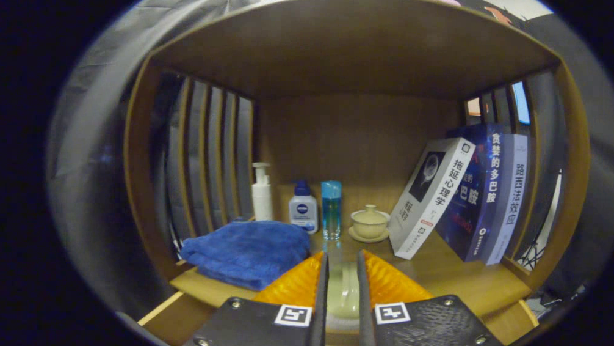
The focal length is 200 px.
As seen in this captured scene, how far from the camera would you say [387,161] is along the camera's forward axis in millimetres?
435

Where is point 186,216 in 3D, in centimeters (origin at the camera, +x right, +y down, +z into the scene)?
(-20.5, 7.9, 28.2)

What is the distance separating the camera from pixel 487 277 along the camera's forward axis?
0.541ft

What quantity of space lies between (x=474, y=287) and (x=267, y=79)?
0.539 metres

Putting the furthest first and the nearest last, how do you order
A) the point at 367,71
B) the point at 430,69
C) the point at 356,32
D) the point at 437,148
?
the point at 437,148
the point at 367,71
the point at 430,69
the point at 356,32

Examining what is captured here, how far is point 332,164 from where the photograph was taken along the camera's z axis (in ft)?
1.540

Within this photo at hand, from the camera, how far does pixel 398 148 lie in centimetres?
42.6

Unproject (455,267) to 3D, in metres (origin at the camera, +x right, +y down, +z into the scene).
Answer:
(0.233, 0.181, 0.223)

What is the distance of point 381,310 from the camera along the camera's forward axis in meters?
0.058

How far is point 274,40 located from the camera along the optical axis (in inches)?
8.03

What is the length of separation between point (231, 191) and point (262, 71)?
10.92 inches

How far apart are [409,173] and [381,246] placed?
0.676 feet

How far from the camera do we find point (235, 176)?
0.426 meters

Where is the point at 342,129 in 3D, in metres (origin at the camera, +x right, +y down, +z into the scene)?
(0.081, -0.117, 0.455)

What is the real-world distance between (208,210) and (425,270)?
0.388 m

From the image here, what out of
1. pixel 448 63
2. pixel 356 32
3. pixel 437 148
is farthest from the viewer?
pixel 437 148

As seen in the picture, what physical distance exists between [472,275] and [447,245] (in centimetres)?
12.0

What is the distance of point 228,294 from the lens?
0.697 feet

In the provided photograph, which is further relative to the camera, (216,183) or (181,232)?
(181,232)

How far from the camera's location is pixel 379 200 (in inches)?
17.60

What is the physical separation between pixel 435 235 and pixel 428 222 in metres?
0.147

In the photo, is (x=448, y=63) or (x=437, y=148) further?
(x=437, y=148)

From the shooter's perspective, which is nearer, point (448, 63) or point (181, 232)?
point (448, 63)
